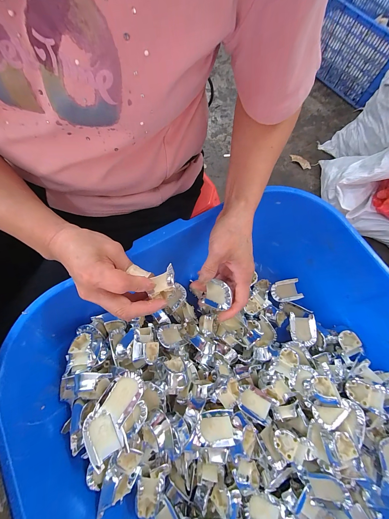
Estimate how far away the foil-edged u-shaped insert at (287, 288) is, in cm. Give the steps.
Edges: (273, 299), (301, 293)
True span ≈ 5.5 cm
Apparent span = √((301 − 273)² + (299 − 293)²) = 29 px
Focal length ≈ 210 px
Depth = focal length × true span ÷ apparent span = 210 × 5.5 ÷ 29 = 39.8 cm
